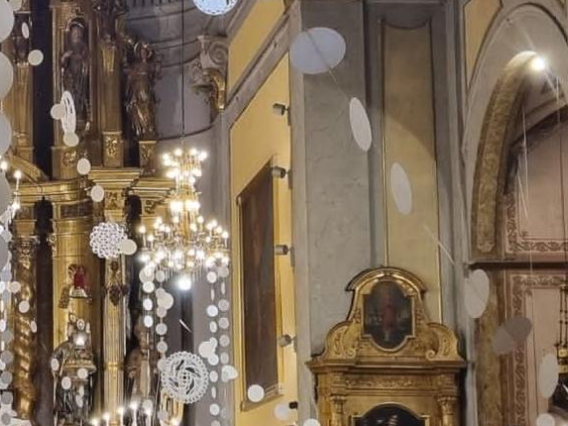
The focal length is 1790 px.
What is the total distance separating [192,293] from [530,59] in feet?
25.7

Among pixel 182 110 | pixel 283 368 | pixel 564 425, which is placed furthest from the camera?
pixel 182 110

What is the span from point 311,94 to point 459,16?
59.6 inches

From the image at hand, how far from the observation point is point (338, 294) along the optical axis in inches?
654

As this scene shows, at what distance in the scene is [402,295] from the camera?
651 inches

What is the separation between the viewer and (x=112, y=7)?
21843 millimetres

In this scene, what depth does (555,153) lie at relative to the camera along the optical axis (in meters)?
19.1

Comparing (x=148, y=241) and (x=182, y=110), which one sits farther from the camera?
(x=182, y=110)

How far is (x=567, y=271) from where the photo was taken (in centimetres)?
1715

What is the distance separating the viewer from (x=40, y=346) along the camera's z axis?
2125cm

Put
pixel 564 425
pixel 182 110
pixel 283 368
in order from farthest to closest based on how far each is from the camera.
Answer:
pixel 182 110 → pixel 283 368 → pixel 564 425

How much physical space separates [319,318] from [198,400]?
5113mm

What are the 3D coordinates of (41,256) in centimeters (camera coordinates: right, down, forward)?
(-294, 52, 2159)

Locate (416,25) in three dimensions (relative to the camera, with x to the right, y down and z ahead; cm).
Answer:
(122, -176, 1709)

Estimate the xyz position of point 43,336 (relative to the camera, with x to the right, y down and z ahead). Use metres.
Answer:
(-2.89, 1.49, 21.43)

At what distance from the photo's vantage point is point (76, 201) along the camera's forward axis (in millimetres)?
21395

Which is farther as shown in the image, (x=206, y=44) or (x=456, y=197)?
(x=206, y=44)

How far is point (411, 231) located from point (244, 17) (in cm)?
467

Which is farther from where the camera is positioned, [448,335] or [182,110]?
[182,110]

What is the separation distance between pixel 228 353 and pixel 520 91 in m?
6.30

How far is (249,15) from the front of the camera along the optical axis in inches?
794

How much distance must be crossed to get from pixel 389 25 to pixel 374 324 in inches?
111

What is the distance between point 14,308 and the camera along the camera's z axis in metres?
20.9
